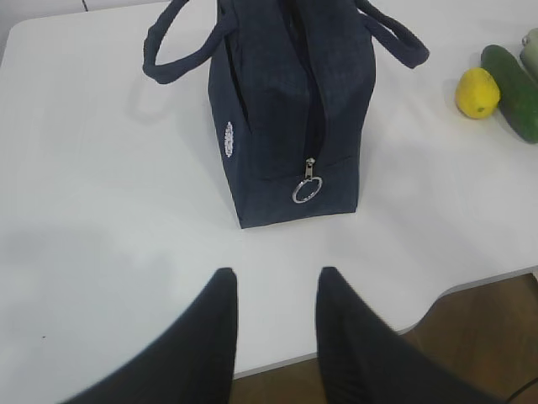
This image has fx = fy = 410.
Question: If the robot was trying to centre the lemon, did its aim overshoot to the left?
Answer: yes

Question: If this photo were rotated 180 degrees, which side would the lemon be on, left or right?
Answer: left

